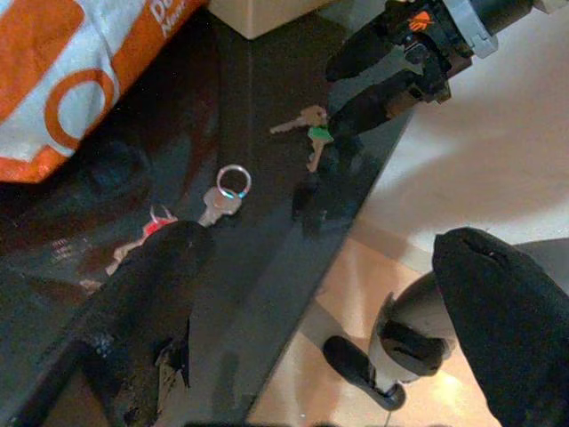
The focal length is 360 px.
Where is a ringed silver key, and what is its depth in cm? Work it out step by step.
Pixel: (220, 205)
Edges: (206, 205), (236, 212)
Apparent size = √((236 - 206)² + (212 - 205)²) = 31 px
True size ≈ 2.1 cm
Depth = focal length × true size / apparent size = 360 × 2.1 / 31 = 24.4 cm
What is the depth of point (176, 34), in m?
0.321
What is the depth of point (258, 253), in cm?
24.0
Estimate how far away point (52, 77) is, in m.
0.216
